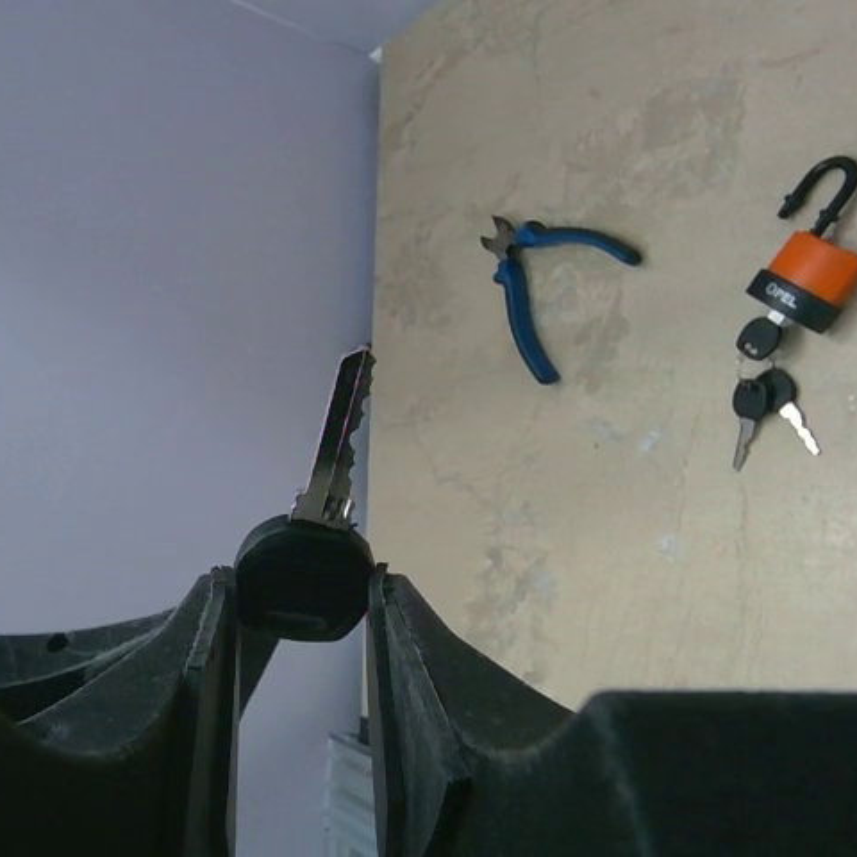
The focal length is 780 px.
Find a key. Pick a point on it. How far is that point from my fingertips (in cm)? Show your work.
Where the fingertips would meet: at (309, 576), depth ≈ 14.8 cm
Key: at (775, 379), depth ≈ 43.7 cm
Ahead = object depth - fingertip depth = 43.7 - 14.8 = 28.9 cm
Right of the fingertips ≈ 26.1 cm
Down from the fingertips ≈ -6.0 cm
Straight-line distance = √(ahead² + right² + down²) = √(28.9² + 26.1² + (-6.0)²) = 39.4 cm
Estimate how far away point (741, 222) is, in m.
0.468
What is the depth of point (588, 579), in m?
0.544
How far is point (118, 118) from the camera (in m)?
0.716
